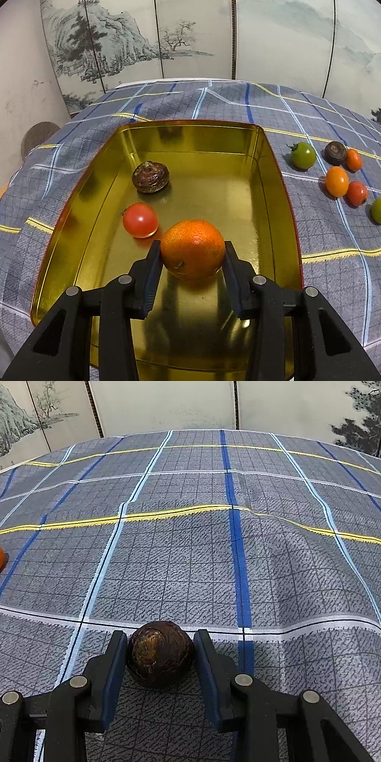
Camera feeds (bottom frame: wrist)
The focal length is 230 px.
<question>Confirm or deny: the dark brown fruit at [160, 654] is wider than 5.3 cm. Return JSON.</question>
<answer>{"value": false}</answer>
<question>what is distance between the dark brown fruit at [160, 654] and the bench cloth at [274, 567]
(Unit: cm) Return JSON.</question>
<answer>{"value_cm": 10}</answer>
